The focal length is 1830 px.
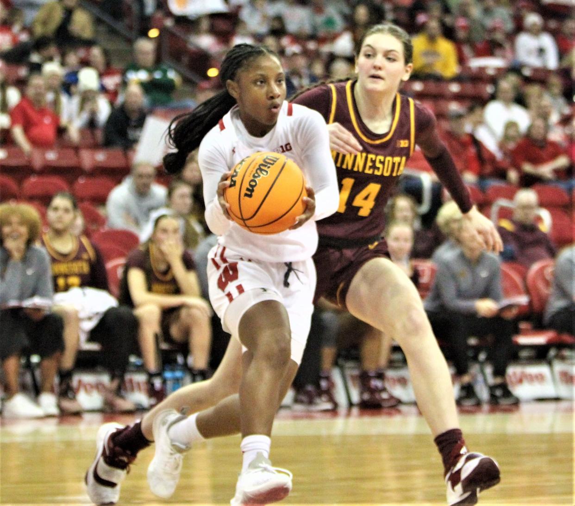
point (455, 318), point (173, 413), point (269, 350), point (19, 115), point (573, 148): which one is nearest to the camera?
point (269, 350)

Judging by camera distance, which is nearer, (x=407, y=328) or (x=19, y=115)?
(x=407, y=328)

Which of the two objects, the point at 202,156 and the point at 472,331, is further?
the point at 472,331

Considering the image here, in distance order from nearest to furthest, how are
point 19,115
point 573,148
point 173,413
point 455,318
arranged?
1. point 173,413
2. point 455,318
3. point 19,115
4. point 573,148

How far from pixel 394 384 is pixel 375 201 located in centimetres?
759

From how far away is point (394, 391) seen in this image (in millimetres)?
14855

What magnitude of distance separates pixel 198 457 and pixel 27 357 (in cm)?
404

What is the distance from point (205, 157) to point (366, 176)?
1233mm

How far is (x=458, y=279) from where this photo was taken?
14715mm

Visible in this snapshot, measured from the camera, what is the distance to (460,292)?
48.6ft

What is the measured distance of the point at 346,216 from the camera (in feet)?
24.3

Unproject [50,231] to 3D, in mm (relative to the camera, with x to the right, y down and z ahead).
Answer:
(-1778, -162, 13732)

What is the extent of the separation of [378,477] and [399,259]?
6.76 meters

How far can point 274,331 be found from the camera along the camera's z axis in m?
5.89

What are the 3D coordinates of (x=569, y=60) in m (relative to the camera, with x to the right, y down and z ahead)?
(4.50, -3.07, 29.15)

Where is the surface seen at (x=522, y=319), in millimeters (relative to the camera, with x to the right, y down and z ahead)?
(2099, 592, 16305)

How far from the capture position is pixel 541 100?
22.7 meters

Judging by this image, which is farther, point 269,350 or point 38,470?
point 38,470

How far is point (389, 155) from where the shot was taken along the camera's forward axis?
734 cm

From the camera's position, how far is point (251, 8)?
86.9ft

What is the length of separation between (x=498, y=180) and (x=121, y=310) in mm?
8480

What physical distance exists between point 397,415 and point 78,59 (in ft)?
31.8

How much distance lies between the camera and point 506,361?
14.7m
